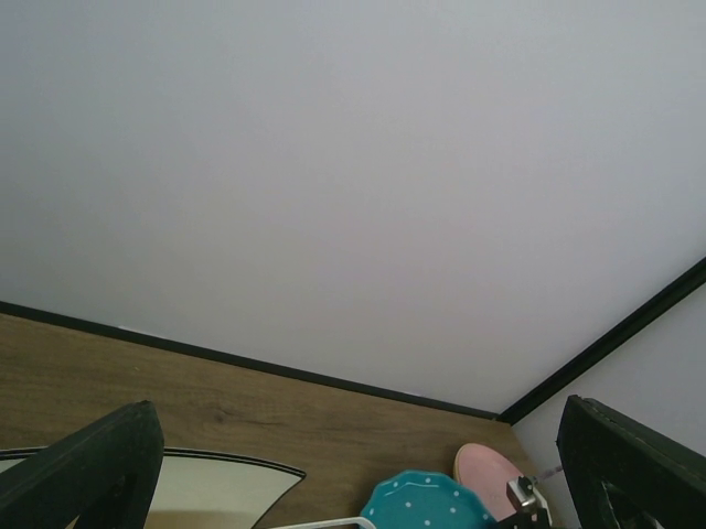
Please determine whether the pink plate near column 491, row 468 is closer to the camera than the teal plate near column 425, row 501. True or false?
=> false
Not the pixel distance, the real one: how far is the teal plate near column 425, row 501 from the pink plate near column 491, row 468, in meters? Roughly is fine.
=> 0.26 m
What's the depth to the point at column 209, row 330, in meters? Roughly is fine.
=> 0.63 m
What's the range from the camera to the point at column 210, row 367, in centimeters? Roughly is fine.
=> 61 cm
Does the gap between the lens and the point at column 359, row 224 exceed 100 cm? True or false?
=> false
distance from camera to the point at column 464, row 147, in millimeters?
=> 553 mm
